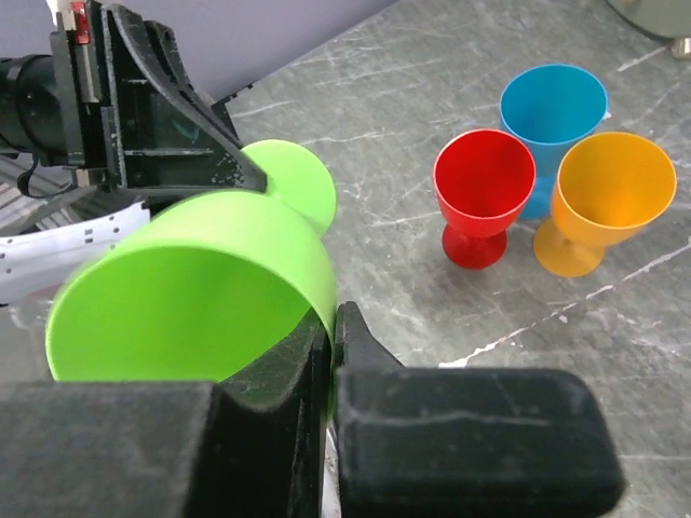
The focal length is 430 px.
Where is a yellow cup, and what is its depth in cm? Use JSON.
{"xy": [615, 186], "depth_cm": 37.9}
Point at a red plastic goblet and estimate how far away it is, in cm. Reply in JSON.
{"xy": [486, 166], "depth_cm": 39.9}
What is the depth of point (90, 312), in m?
0.126
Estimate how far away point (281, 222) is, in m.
0.137
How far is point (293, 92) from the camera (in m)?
0.640
